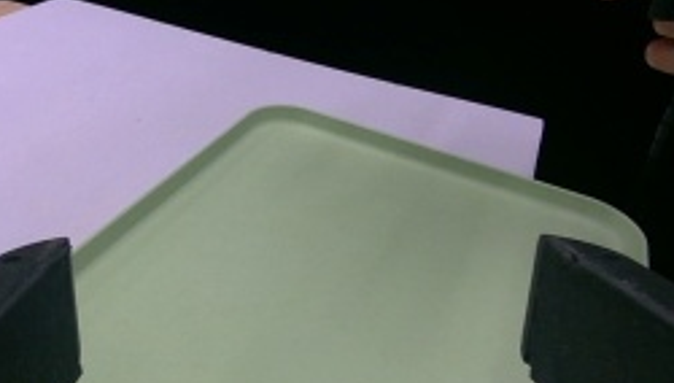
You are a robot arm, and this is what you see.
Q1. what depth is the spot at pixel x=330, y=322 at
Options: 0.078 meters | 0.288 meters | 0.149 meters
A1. 0.288 meters

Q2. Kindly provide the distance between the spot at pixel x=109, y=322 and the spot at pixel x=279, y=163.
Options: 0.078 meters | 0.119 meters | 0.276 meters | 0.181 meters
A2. 0.181 meters

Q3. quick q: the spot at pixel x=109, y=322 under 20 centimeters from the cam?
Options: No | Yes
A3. No

